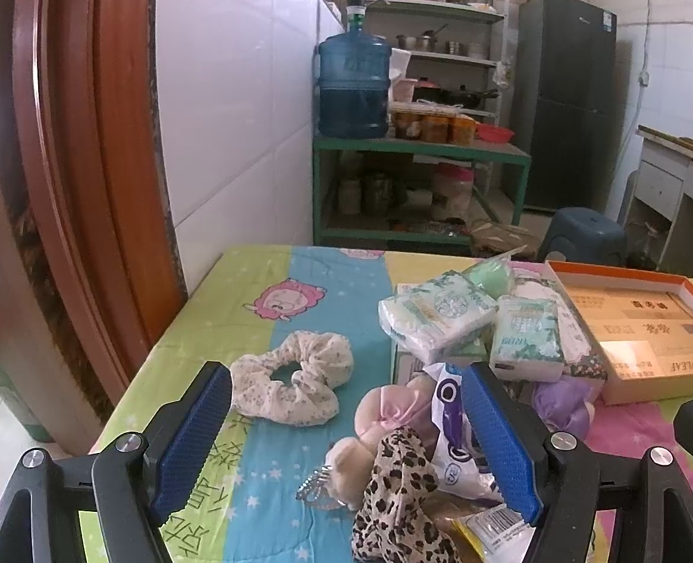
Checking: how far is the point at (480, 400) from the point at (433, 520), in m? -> It comes to 0.123 metres.
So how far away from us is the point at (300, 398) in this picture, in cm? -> The camera is 26.0 centimetres from the point at (300, 398).
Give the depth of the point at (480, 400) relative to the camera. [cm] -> That's 9.7 centimetres.
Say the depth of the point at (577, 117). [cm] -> It's about 180.0 centimetres away.
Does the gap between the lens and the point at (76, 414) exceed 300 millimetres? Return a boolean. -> True
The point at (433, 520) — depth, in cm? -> Approximately 16.9 centimetres.
